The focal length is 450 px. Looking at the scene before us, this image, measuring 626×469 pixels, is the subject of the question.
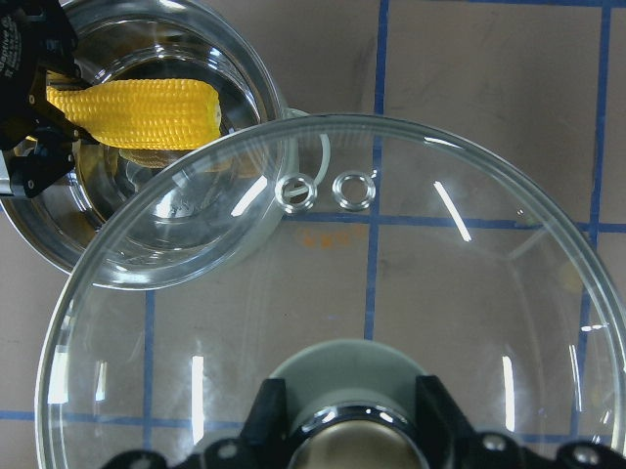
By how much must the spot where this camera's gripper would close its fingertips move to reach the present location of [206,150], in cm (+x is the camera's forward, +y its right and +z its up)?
(3.0, -5.8, 9.4)

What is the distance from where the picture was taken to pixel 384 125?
0.609ft

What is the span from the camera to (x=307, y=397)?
141 millimetres

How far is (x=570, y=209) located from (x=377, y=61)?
260 millimetres

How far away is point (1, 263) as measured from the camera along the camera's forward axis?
49.9 centimetres

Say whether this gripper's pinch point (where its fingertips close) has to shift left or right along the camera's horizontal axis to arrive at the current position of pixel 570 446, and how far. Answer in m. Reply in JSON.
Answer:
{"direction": "right", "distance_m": 0.050}

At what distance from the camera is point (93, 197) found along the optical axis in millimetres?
434

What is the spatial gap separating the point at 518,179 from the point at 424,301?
30.9cm

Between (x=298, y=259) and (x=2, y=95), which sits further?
(x=298, y=259)

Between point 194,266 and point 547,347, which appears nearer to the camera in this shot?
point 194,266

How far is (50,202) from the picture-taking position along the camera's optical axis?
0.387 m

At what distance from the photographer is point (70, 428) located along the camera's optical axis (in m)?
0.188

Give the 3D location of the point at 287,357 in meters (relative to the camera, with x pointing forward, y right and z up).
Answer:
(0.491, -0.035, -0.137)

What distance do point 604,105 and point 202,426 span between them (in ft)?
1.738

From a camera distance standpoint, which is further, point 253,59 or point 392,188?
point 392,188

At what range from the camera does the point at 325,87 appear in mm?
481

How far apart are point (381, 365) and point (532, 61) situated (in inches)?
17.54

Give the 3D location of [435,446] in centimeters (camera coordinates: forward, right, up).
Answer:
(13.0, 3.4, -6.2)

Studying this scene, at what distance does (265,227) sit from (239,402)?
220mm

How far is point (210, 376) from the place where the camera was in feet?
1.541

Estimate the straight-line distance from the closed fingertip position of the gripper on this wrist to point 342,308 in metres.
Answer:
0.322

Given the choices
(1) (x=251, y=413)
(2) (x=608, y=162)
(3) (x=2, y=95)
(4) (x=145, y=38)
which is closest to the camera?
(1) (x=251, y=413)

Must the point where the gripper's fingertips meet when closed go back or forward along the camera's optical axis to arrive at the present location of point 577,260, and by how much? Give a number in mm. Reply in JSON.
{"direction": "forward", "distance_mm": 26}

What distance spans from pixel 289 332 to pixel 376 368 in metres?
0.347

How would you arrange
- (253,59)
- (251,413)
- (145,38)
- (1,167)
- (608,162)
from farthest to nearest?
(608,162)
(145,38)
(253,59)
(1,167)
(251,413)

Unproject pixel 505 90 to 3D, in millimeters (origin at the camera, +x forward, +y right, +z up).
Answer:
(477, 197, 149)

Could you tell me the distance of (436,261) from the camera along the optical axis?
47.2cm
